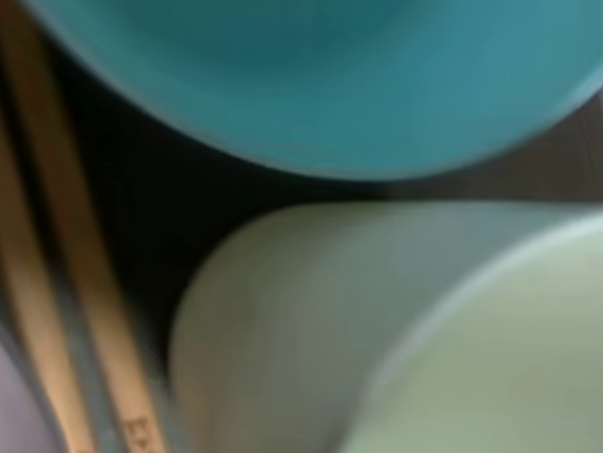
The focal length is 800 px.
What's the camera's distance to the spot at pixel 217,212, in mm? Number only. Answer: 152
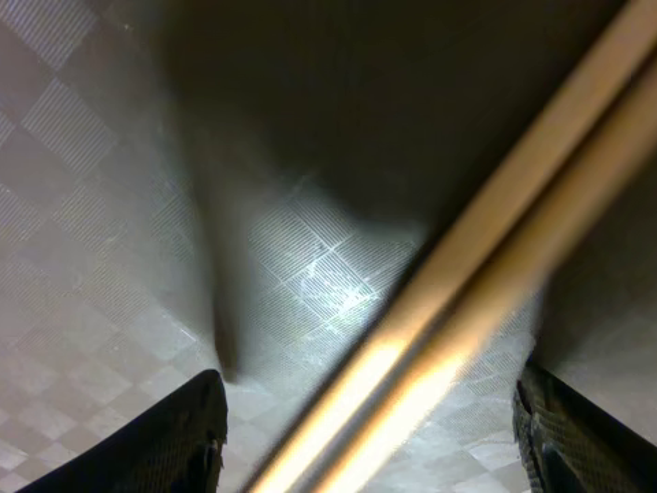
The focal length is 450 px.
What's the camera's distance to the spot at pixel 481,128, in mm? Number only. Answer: 67
